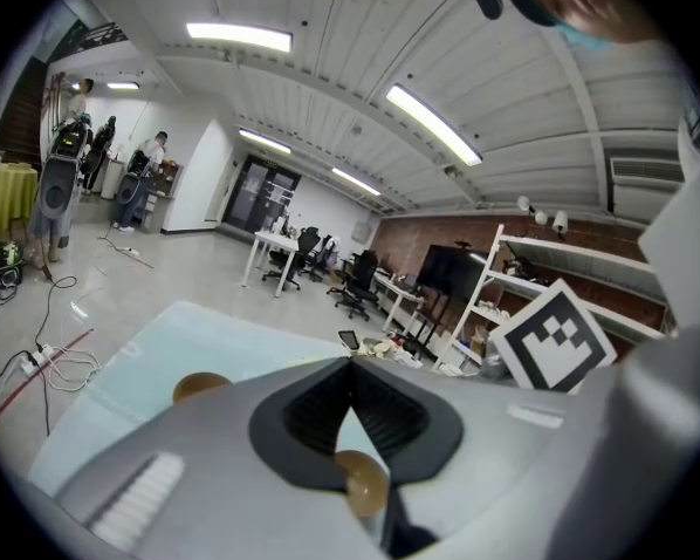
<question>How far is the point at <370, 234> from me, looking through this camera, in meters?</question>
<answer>5.327 m from the camera.</answer>
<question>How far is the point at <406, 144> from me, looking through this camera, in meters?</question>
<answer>1.940 m from the camera.</answer>
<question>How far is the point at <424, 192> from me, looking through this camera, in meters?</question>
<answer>3.417 m from the camera.</answer>
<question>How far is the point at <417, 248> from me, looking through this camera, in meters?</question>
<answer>3.752 m from the camera.</answer>
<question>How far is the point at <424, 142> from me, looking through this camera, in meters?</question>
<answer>1.961 m from the camera.</answer>
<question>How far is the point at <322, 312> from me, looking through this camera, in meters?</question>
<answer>2.593 m from the camera.</answer>
